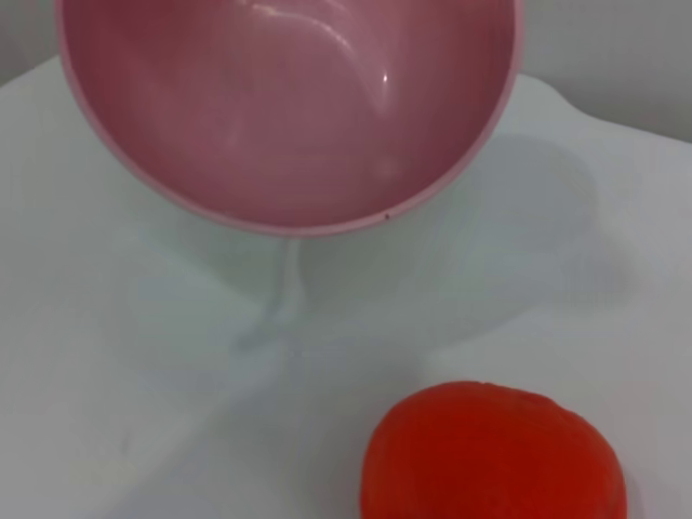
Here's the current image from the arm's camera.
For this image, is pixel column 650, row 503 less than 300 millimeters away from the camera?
yes
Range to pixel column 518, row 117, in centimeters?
Looks like 39.7 centimeters.
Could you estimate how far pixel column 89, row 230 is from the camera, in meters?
I'd say 0.385 meters.
